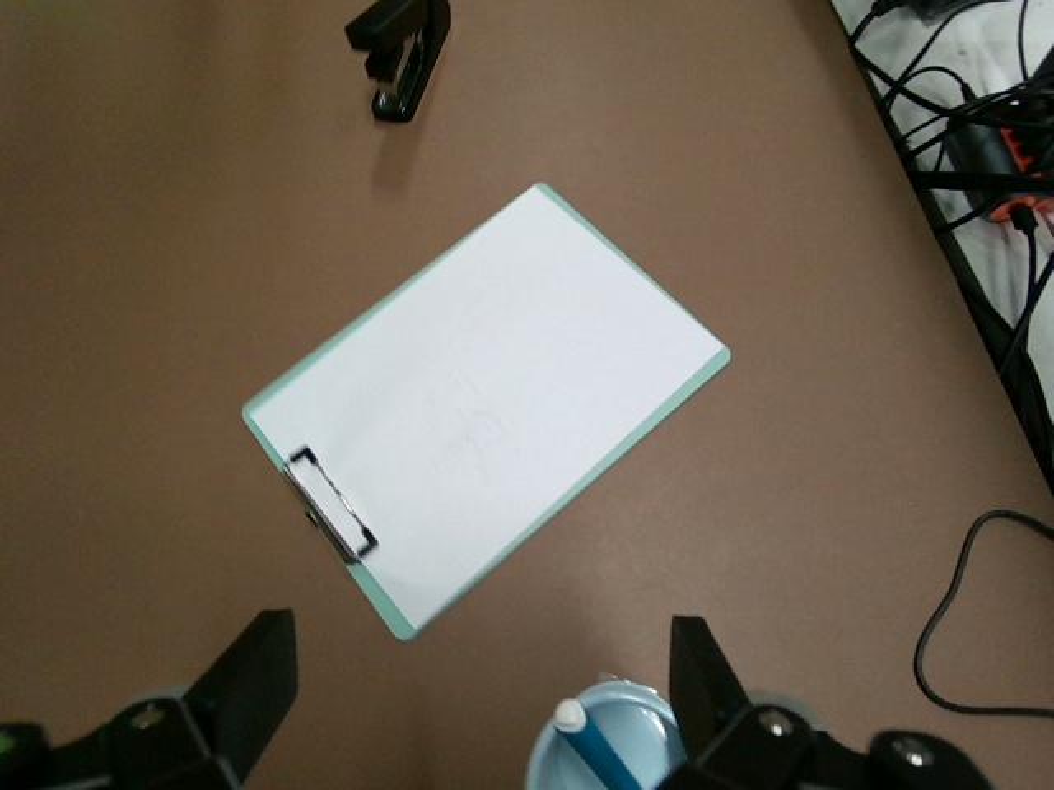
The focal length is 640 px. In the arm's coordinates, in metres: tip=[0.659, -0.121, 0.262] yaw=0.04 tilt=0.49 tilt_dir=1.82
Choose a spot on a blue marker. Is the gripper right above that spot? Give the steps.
Blue marker: pixel (577, 728)
Going straight down, the gripper lands at: (557, 634)
Offset right in the image ~ 0.015 m
Offset up in the image ~ -0.042 m
Image right, in the arm's axes = (cos(yaw), sin(yaw)) = (cos(0.04), sin(0.04)) = (0.999, 0.040)
Image up, in the arm's axes = (-sin(yaw), cos(yaw)) = (-0.040, 0.999)
Move = offset right * image right + offset up * image up = 0.015 * (0.999, 0.040) + (-0.042) * (-0.040, 0.999) = (0.017, -0.041) m
Target = tip + move = (0.659, -0.121) + (0.017, -0.041) = (0.676, -0.162) m
Length of the move = sqrt(0.017**2 + (-0.041)**2) = 0.044 m
Lined up (within 0.02 m)? 0.044 >= 0.02, so no
